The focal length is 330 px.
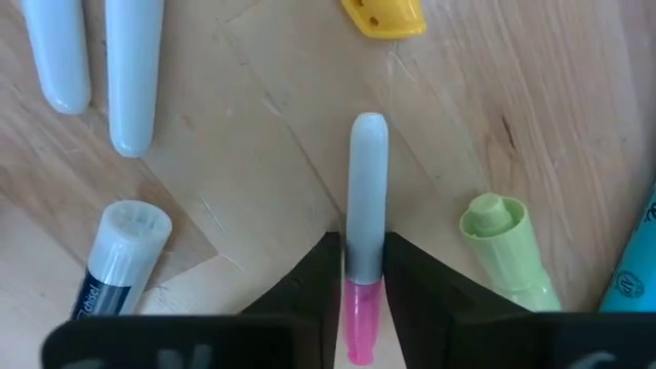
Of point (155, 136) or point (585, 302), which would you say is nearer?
point (155, 136)

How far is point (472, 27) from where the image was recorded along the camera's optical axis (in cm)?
8.3

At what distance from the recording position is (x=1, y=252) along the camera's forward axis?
11.0cm

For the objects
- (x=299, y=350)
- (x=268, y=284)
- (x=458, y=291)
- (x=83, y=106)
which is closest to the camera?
(x=299, y=350)

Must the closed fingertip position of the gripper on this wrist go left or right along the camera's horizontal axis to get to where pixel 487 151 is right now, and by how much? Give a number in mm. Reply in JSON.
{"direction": "right", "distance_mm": 35}

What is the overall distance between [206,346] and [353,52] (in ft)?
0.243

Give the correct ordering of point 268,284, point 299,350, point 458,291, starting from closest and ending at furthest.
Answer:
point 299,350 → point 458,291 → point 268,284

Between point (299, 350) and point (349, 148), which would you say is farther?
point (349, 148)

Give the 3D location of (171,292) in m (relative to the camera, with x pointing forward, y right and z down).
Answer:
(0.117, -0.056, 0.037)

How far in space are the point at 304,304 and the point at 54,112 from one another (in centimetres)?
8.9

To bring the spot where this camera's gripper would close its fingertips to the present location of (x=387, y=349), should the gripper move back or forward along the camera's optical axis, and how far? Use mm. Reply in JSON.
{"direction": "forward", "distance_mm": 18}

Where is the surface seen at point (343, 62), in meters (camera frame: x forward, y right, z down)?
(0.086, 0.004, -0.032)

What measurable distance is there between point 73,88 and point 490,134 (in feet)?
0.366

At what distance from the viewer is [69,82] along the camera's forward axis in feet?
0.269

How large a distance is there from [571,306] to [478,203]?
0.061m

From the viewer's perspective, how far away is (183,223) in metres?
0.106

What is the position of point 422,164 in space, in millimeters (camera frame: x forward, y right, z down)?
(98, 27, -6)

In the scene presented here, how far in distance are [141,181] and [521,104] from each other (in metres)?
0.112

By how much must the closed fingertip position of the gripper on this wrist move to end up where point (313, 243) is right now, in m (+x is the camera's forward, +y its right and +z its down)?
(-0.001, -0.016, 0.000)

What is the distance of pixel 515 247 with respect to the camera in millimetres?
91

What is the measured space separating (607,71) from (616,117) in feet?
0.046

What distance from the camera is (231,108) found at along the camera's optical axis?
0.299ft

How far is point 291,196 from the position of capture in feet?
0.334

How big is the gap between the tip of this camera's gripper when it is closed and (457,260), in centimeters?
3.3

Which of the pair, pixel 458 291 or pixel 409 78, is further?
pixel 409 78

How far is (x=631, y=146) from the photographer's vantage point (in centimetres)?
9.5

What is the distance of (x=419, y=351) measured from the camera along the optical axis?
0.243ft
